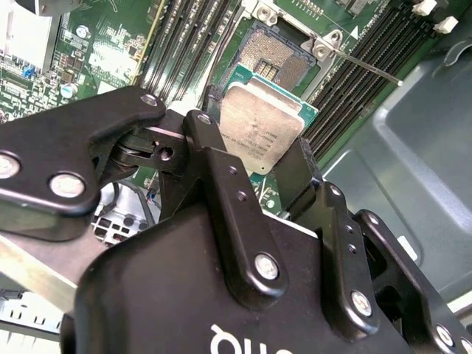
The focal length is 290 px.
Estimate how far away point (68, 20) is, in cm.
19.0
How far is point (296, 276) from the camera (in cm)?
7.8
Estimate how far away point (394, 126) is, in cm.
21.0
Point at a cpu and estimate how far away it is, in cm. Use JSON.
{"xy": [262, 125], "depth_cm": 14.7}
